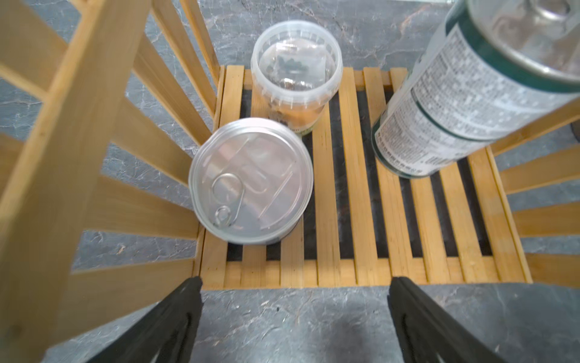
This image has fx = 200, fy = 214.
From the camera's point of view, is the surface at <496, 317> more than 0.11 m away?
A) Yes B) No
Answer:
A
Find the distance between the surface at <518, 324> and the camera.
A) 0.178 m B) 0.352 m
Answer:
A
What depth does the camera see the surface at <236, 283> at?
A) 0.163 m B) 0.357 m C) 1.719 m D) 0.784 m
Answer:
A
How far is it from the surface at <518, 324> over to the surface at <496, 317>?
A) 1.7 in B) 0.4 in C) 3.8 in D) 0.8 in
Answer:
D
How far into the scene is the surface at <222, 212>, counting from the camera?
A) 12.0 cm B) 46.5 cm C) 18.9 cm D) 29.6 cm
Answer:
A
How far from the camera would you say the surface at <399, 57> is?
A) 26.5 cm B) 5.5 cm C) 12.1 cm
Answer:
A
